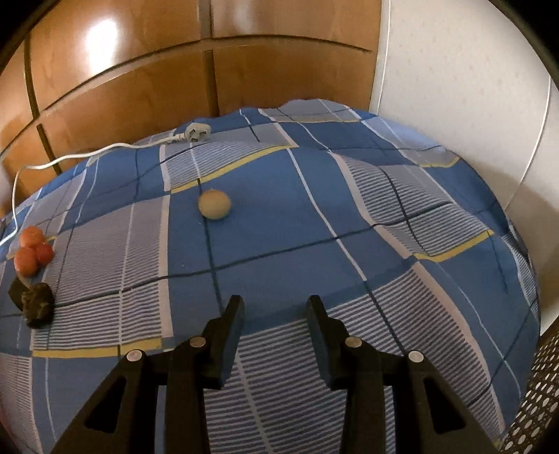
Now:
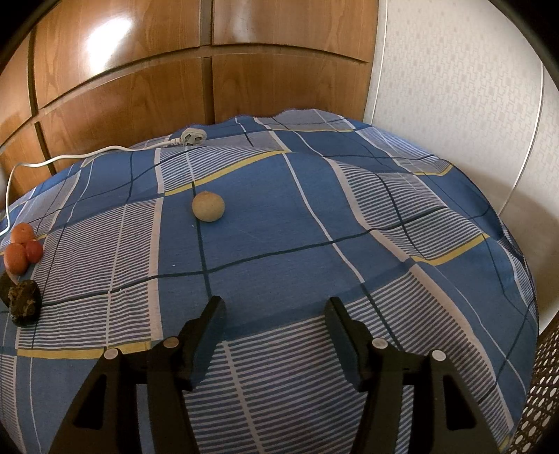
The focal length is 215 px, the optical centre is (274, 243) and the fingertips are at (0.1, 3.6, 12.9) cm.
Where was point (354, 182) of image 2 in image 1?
[359, 177]
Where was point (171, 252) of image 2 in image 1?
[180, 251]
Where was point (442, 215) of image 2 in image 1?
[447, 210]
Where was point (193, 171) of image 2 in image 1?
[198, 167]
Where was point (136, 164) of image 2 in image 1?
[142, 162]
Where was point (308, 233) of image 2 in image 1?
[313, 229]
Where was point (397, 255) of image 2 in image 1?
[399, 252]
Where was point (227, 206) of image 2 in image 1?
[233, 203]
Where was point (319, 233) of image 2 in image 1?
[323, 230]
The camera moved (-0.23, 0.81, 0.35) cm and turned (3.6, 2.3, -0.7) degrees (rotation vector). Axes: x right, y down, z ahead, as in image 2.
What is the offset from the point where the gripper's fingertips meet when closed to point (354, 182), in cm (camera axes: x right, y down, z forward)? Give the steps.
Same point in image 1: (359, 177)
Lens distortion: small
Corrected for the turn = (359, 177) rotated by (-3.6, -2.3, 0.7) degrees = (349, 193)
Parallax in y = 193 − 182 = 11 px
Pixels from centre = 193 − 243 = -50 px
Depth = (focal length × move down − pixels from centre × move ahead) / parallax = (215 × 0.81 − (-50) × 0.35) / 11 = (174.15 − (-17.5)) / 11 = 191.65 / 11 = 17.4 cm
Right of the camera ≈ 7.0 cm
Down from the camera ≈ -5.4 cm
Offset = (right, down, depth) − fingertips = (7.0, -5.4, 17.4) − (0.1, 3.6, 12.9) = (6.9, -9.0, 4.5) cm
Between the fingers? no
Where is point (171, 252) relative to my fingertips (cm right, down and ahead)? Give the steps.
Same point in image 1: (180, 251)
Lens distortion: small
Corrected for the turn = (180, 251) rotated by (-3.6, -2.3, 0.7) degrees = (169, 264)
Parallax in y = 264 − 252 = 12 px
Pixels from centre = 264 − 243 = 21 px
Depth = (focal length × move down − pixels from centre × move ahead) / parallax = (215 × 0.81 − 21 × 0.35) / 12 = (174.15 − 7.35) / 12 = 166.8 / 12 = 13.9 cm
Right of the camera ≈ -7.3 cm
Down from the camera ≈ 0.6 cm
Offset = (right, down, depth) − fingertips = (-7.3, 0.6, 13.9) − (0.1, 3.6, 12.9) = (-7.4, -3.0, 1.0) cm
Between the fingers? no
